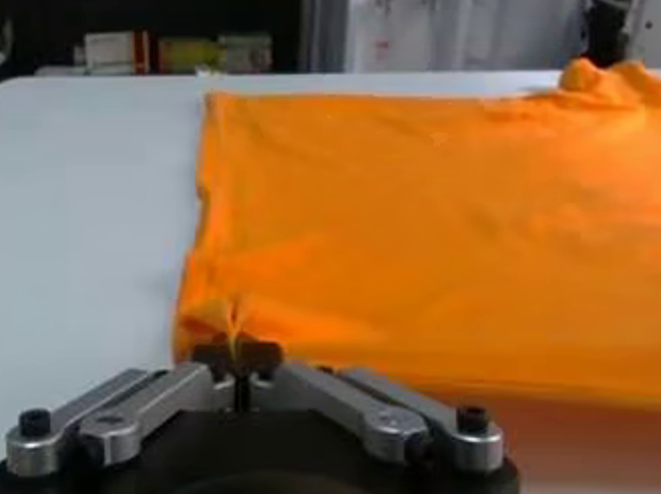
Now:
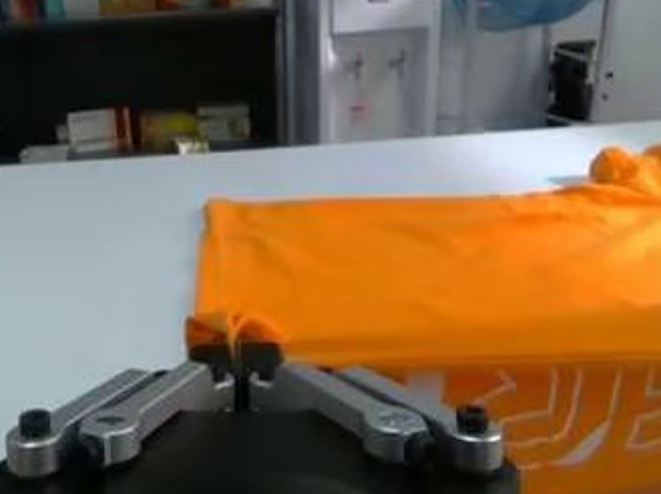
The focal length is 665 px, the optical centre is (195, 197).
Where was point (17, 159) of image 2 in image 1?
[33, 75]
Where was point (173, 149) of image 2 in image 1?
[192, 73]
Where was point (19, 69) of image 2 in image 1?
out of view
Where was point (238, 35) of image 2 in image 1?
out of view
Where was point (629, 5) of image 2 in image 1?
out of view
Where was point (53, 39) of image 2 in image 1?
out of view
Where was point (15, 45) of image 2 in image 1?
out of view
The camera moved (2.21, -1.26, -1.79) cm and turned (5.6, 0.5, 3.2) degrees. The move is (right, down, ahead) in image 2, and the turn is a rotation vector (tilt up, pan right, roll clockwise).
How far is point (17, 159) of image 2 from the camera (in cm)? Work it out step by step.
Same point in image 1: (33, 75)
Lens distortion: small
With the camera's turn undone = (33, 75) rotated by (-5.6, -0.5, -3.2) degrees = (24, 150)
Disparity in y = 150 - 159 = -9 px, too small to triangulate
Estimated depth ≈ 185.1 cm
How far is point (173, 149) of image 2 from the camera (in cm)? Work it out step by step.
Same point in image 1: (192, 73)
Lens distortion: small
With the camera's turn undone = (192, 73) rotated by (-5.6, -0.5, -3.2) degrees = (181, 140)
Disparity in y = 140 - 149 = -9 px, too small to triangulate
Estimated depth ≈ 182.4 cm
